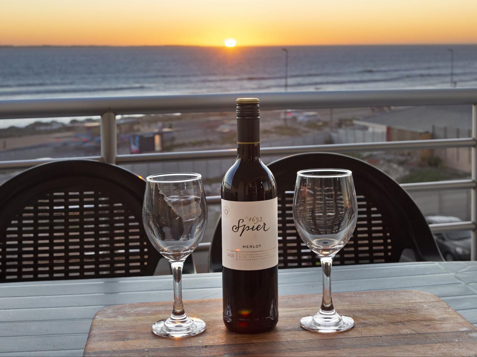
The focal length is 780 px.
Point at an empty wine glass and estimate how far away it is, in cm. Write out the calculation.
Position in the image: (175, 236)
Endpoints: (173, 173), (178, 336)
Apparent size = √((178 - 173)² + (336 - 173)²) = 163 px
Physical size ≈ 22.4 cm
Depth = focal length · physical size / apparent size = 780 · 22.4 / 163 = 107.2 cm
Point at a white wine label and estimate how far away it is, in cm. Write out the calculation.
Position in the image: (249, 234)
Endpoints: (247, 270), (251, 202)
Apparent size = √((251 - 247)² + (270 - 202)²) = 68 px
Physical size ≈ 9.2 cm
Depth = focal length · physical size / apparent size = 780 · 9.2 / 68 = 105.5 cm
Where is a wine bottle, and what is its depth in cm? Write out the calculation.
Position in the image: (249, 231)
Endpoints: (247, 98), (249, 332)
Apparent size = √((249 - 247)² + (332 - 98)²) = 234 px
Physical size ≈ 31.9 cm
Depth = focal length · physical size / apparent size = 780 · 31.9 / 234 = 106.3 cm
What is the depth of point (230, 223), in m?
1.054
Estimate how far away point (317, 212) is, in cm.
106.2
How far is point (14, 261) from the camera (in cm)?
154.7
